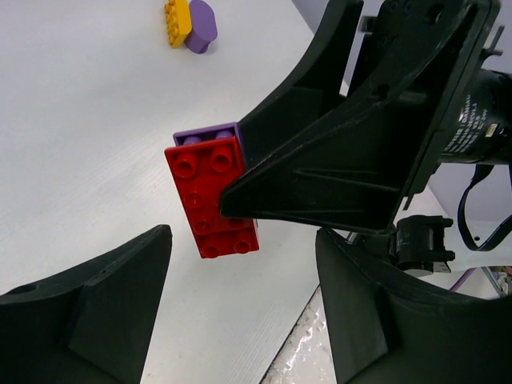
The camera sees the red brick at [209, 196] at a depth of 0.144 meters.
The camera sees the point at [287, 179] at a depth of 0.136 meters.
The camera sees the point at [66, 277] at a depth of 0.085 meters.
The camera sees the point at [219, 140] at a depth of 0.135 meters.
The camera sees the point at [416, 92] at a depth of 0.124 meters.
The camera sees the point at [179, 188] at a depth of 0.142 meters.
